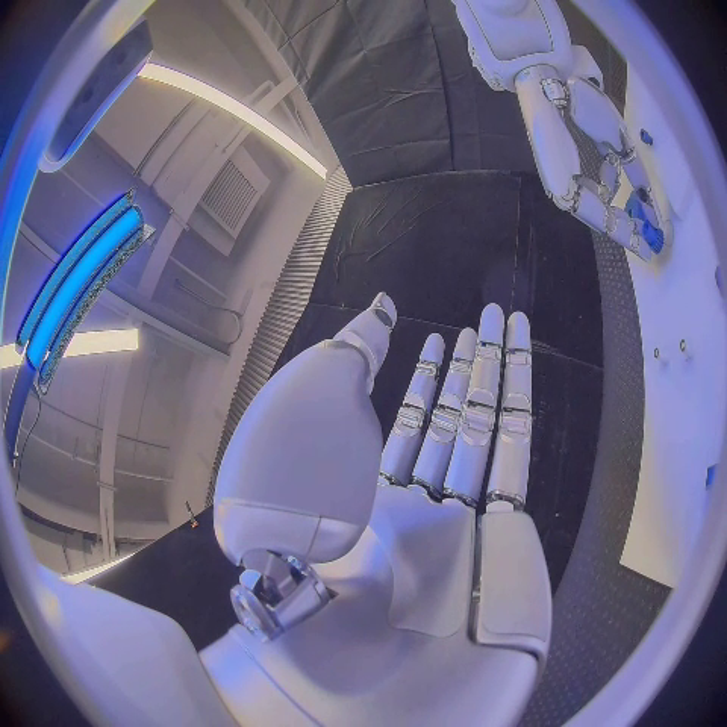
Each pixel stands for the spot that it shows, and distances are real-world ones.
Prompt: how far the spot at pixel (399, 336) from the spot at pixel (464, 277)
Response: 13.4 inches

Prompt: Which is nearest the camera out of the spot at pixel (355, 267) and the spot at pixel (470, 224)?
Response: The spot at pixel (470, 224)

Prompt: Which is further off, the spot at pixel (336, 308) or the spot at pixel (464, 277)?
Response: The spot at pixel (336, 308)

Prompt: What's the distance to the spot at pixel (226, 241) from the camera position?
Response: 60.7 inches

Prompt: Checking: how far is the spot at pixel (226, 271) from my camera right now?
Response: 58.0 inches

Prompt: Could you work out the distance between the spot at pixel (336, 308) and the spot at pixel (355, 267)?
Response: 8.2 inches

